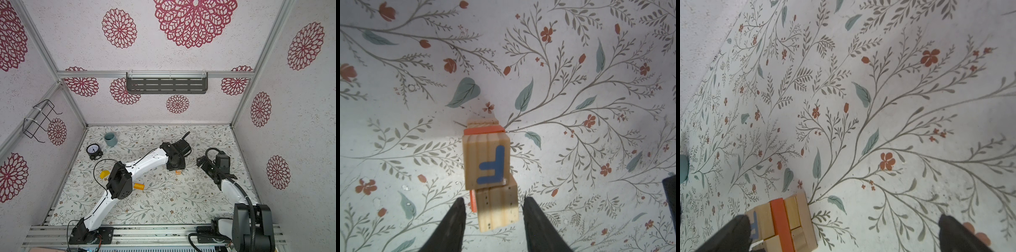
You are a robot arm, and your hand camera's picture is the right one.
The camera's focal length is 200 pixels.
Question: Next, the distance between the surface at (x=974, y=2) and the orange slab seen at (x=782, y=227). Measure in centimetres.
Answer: 25.1

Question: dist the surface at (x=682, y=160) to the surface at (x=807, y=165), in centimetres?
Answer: 49.1

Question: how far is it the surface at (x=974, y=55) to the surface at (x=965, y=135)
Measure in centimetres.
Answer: 5.5

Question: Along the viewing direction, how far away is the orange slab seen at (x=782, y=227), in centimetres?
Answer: 20.6

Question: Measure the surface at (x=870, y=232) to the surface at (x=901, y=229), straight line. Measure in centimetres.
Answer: 3.1

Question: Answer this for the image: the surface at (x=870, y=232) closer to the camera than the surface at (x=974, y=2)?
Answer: no

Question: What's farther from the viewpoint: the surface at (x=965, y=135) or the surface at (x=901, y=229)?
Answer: surface at (x=901, y=229)

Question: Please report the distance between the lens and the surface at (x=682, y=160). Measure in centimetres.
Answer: 52.9

